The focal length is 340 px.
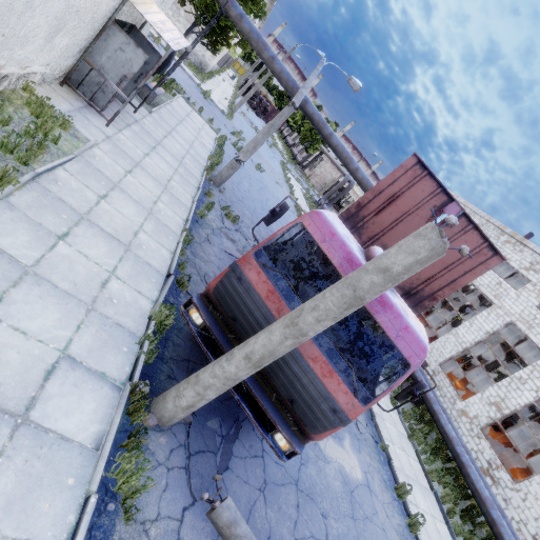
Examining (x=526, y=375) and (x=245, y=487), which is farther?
(x=526, y=375)

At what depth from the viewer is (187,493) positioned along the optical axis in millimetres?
4833

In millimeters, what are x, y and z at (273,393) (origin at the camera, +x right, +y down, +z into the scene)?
(57, 1893, 5246)

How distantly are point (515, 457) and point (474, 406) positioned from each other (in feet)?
11.7

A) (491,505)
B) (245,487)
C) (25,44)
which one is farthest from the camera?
(491,505)

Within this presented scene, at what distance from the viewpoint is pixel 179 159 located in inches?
522

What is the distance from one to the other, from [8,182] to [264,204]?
590 inches

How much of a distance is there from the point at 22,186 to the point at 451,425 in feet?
60.6

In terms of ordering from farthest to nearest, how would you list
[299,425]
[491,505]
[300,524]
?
[491,505] → [300,524] → [299,425]

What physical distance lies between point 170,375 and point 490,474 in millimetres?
18346

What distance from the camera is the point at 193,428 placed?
18.1ft

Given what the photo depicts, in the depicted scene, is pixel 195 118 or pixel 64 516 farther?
pixel 195 118

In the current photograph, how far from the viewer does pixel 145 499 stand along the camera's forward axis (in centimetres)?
435

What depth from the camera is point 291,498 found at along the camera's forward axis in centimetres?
633

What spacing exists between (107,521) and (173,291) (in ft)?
14.3

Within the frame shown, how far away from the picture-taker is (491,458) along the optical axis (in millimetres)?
16764

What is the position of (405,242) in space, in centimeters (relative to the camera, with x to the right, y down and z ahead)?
(147, -30, 357)

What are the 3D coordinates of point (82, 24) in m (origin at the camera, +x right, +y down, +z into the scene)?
(-4.38, -5.77, 7.96)

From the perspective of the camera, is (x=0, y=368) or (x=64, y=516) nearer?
(x=64, y=516)

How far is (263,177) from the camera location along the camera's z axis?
25.4 m

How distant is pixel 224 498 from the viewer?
5.03 m

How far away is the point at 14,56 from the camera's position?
6.69 metres

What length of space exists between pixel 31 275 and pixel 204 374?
2961 millimetres
